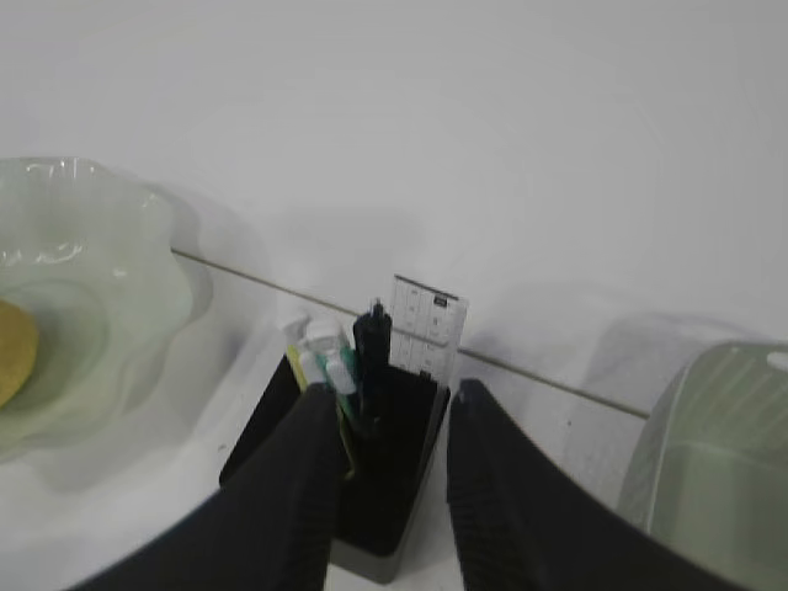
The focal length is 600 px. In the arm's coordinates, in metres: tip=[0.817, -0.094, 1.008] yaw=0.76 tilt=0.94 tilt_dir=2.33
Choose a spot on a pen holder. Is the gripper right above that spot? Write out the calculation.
Pen holder: at (378, 499)
Going straight down, the gripper lands at: (383, 535)
Error right in the image ≈ -0.003 m
Error up in the image ≈ 0.017 m
Image right, in the arm's axes = (cos(yaw), sin(yaw)) = (cos(0.76), sin(0.76)) = (0.725, 0.689)
Image up, in the arm's axes = (-sin(yaw), cos(yaw)) = (-0.689, 0.725)
Move = error right · image right + error up · image up = -0.003 · (0.725, 0.689) + 0.017 · (-0.689, 0.725) = (-0.014, 0.010) m
New position = tip + move = (0.817, -0.094) + (-0.014, 0.010) = (0.803, -0.084) m
Length of the move = √((-0.014)² + 0.010²) = 0.017 m
Lined up (within 0.02 m)? 0.017 < 0.02, so yes
